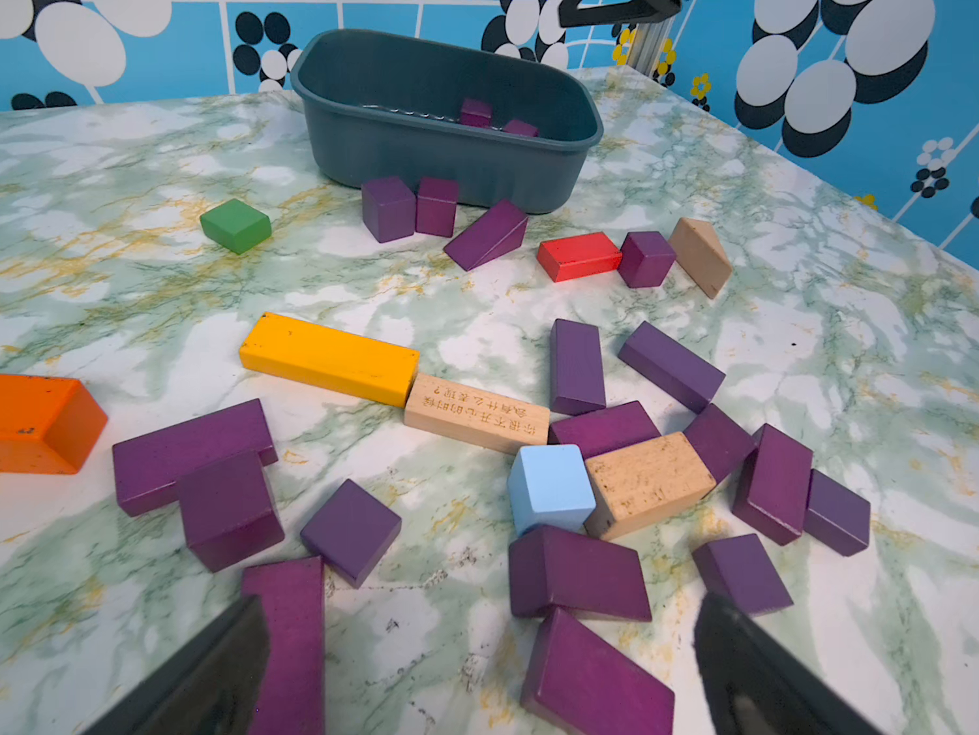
Input: TCP to the long purple bar located at x=289, y=666, side/vertical/depth components (cm)?
Output: left 6.4 cm, down 6.7 cm, forward 3.0 cm
Input: How far off is the light-blue cube located at x=549, y=484 from the hand's fingertips (cm)?
Output: 10.5 cm
